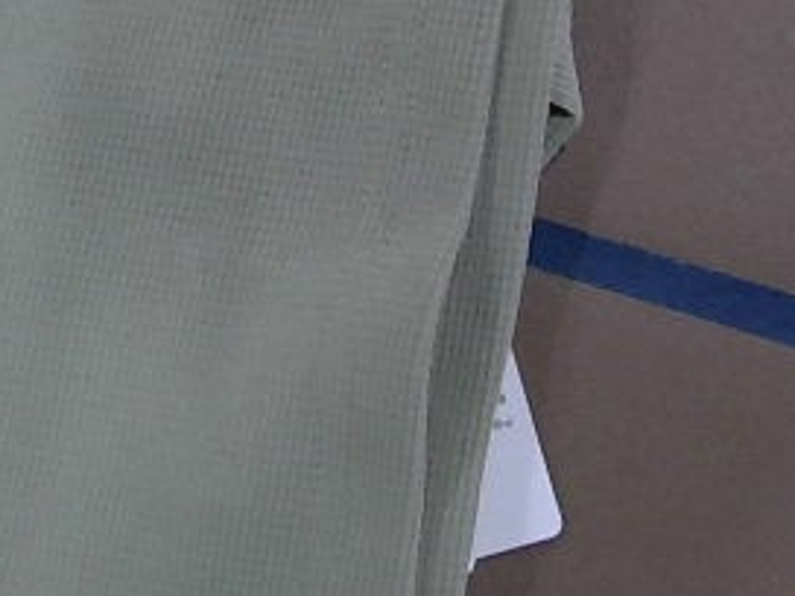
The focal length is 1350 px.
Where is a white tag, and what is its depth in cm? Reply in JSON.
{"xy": [515, 515], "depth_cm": 26.2}
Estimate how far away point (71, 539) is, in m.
0.259
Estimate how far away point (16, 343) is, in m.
0.265
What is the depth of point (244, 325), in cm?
26.0
